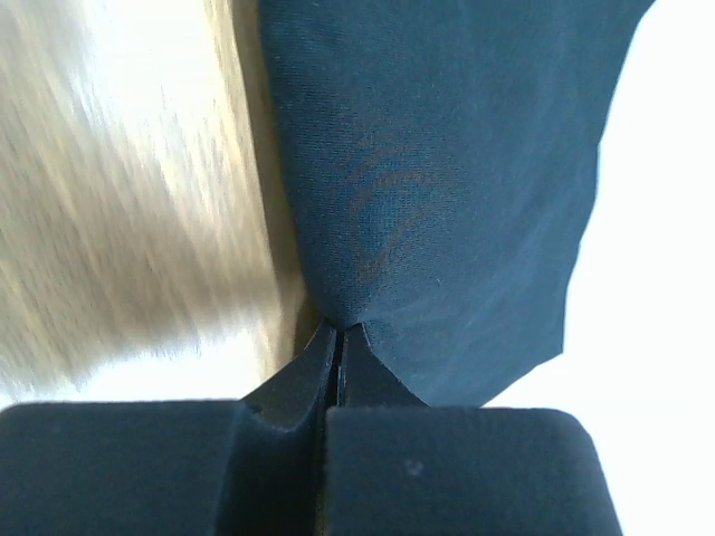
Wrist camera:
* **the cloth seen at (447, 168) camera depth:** 166 millimeters
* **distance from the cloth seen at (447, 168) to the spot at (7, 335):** 145 millimeters
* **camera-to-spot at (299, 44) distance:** 115 millimeters
